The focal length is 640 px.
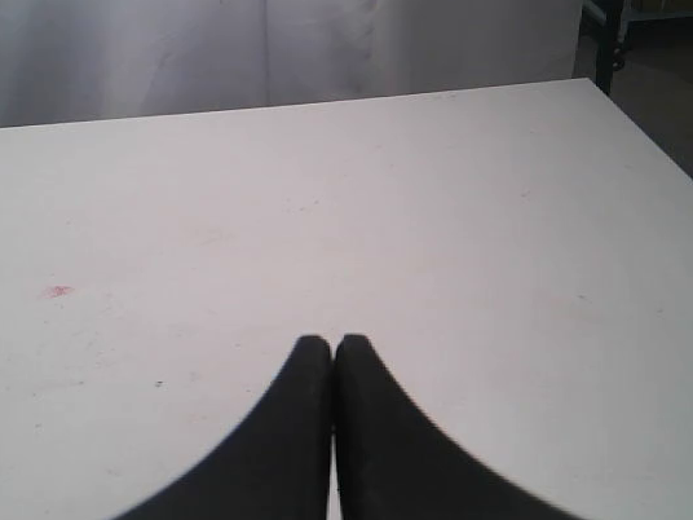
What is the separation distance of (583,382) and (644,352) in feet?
0.142

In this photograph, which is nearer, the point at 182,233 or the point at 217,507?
the point at 217,507

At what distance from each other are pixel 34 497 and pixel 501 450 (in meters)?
0.225

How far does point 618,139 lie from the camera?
55.4 cm

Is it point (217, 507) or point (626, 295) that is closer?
point (217, 507)

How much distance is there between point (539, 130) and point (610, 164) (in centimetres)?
7.8

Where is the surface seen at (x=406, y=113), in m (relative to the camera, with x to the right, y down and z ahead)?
(0.058, -0.143, 0.620)

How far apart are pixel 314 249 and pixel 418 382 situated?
13.9cm

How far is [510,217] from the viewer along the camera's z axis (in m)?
0.470

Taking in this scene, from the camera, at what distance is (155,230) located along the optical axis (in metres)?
0.479

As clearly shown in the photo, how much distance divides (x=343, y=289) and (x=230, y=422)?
0.120m

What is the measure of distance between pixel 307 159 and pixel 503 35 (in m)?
0.357

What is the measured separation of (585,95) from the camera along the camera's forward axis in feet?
2.058

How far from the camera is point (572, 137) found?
1.838 feet

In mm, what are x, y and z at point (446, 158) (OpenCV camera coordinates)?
(85, -87, 545)

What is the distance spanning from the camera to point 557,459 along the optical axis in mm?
311

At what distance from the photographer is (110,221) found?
1.619 ft

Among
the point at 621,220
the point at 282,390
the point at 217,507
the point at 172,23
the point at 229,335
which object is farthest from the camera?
the point at 172,23

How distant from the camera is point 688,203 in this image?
0.474m

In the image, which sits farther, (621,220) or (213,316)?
(621,220)

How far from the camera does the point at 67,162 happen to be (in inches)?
22.62

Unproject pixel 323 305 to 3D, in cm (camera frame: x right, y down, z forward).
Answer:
(-1.4, 2.9, 40.4)

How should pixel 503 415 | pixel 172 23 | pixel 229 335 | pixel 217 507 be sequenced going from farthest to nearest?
pixel 172 23 > pixel 229 335 > pixel 503 415 > pixel 217 507
